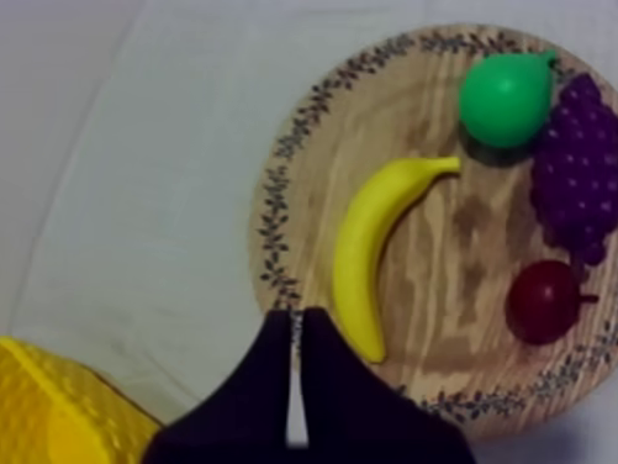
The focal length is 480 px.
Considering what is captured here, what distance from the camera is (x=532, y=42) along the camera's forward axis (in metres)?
0.349

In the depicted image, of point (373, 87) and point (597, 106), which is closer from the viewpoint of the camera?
point (597, 106)

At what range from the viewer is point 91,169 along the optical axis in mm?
518

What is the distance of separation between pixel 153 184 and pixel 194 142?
6.1 centimetres

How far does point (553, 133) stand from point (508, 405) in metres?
0.189

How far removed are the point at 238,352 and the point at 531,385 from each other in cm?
23.4

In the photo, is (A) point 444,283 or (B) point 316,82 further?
(B) point 316,82

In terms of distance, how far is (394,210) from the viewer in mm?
344

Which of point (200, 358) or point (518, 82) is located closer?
point (518, 82)

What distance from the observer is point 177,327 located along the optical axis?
0.420m

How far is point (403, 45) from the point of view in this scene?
1.303 feet

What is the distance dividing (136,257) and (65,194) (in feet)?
0.512

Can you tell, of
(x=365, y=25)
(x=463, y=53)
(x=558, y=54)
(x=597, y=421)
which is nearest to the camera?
(x=597, y=421)

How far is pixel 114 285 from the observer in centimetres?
46.3

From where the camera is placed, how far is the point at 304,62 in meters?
0.442

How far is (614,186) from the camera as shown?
25.7 centimetres

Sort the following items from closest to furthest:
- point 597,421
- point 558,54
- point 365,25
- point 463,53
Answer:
point 597,421 → point 558,54 → point 463,53 → point 365,25

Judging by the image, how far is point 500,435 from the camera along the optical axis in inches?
11.28

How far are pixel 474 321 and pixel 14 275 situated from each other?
0.525 meters

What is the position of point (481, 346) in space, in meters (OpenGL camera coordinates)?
(0.123, -0.081, -0.317)

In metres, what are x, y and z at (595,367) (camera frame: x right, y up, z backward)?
(0.194, -0.090, -0.271)

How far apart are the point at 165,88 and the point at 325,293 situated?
304mm

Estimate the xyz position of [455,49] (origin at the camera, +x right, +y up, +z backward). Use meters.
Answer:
(0.128, 0.157, -0.377)
